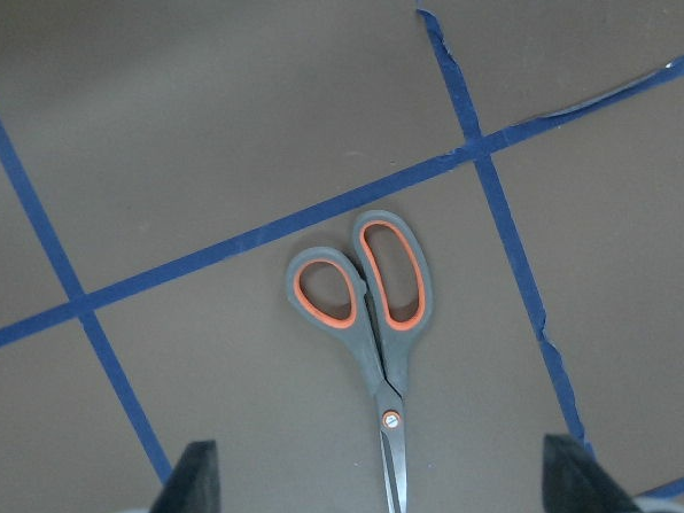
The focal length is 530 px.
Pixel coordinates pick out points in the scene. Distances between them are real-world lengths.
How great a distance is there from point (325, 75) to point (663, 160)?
0.188m

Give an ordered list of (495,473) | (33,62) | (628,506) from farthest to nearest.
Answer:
(495,473)
(33,62)
(628,506)

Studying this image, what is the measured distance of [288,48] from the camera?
27.9 centimetres

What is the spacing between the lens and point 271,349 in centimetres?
30.6

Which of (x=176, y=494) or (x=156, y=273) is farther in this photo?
(x=156, y=273)

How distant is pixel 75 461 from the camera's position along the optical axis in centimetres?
31.7

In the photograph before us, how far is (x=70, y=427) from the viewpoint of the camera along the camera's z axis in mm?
313

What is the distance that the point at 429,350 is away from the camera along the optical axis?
1.004ft

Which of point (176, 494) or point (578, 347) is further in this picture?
point (578, 347)

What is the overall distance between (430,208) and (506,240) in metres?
0.046

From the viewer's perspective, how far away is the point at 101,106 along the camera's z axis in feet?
0.929

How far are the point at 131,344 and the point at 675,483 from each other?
13.11 inches

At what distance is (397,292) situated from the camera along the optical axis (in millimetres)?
300

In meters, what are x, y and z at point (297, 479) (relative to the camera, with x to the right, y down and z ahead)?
(-0.027, 0.134, 0.319)

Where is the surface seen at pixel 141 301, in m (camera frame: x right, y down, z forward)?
(-0.113, 0.025, 0.300)

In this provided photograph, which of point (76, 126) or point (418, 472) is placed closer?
point (76, 126)

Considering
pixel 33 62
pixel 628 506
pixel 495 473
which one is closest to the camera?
pixel 628 506

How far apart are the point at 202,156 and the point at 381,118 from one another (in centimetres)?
9.8

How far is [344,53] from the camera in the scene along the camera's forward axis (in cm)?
28.0

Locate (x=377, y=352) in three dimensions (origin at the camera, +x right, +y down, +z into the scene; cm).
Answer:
(2.0, 5.4, 29.8)

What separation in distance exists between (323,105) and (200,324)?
14.0 cm

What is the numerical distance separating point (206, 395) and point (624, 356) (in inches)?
9.56

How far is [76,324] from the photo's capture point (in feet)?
0.992
